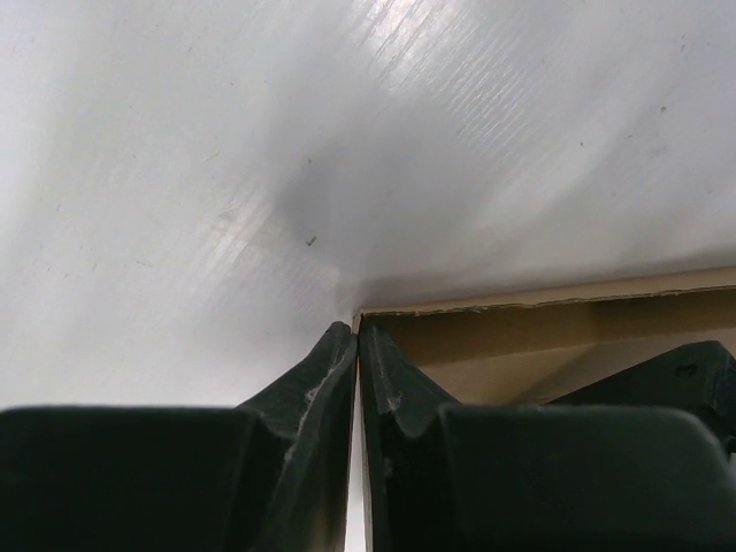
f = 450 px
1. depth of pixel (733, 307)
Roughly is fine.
18 cm
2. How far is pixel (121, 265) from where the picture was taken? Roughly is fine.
15 cm
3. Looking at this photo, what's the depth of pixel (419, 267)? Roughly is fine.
16 cm
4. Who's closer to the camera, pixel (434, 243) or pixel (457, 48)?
pixel (457, 48)
